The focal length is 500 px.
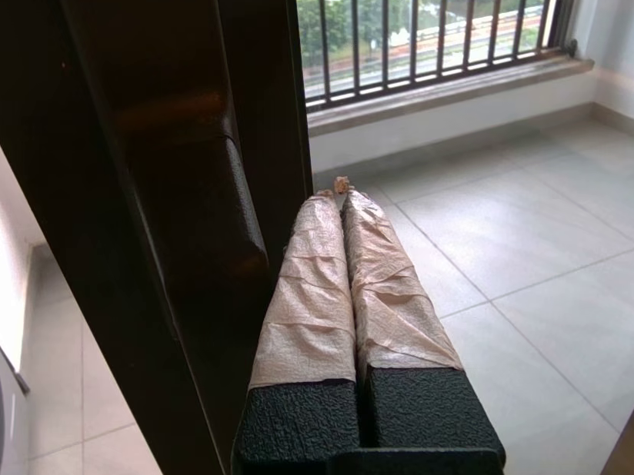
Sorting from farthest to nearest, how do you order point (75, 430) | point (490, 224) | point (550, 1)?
point (550, 1) > point (490, 224) > point (75, 430)

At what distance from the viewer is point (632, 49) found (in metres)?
2.378

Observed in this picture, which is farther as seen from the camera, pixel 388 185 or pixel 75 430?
pixel 388 185

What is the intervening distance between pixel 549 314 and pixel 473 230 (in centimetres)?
42.1

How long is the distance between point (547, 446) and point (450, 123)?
57.38 inches

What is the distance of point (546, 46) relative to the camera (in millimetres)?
2652

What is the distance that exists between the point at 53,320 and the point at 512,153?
1.892 metres

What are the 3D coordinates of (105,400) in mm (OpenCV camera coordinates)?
(-563, 434, 1306)

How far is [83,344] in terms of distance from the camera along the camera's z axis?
1458 millimetres

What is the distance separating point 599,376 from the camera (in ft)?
4.436

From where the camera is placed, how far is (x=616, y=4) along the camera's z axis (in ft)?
7.938

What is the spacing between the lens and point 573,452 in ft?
3.906

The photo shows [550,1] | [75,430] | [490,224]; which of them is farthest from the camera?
[550,1]

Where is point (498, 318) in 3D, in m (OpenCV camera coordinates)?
(0.539, 0.241, 1.505)

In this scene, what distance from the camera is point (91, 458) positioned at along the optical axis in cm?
118.0

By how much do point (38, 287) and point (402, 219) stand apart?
129.7 cm

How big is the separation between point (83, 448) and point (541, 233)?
158.7cm

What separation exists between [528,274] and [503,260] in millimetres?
91

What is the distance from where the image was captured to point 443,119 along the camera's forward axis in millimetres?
2224

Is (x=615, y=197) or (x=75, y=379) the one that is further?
(x=615, y=197)

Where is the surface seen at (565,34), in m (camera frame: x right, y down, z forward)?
(1.295, -1.064, 2.652)

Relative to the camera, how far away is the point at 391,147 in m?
2.135

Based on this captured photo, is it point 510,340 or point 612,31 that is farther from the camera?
point 612,31
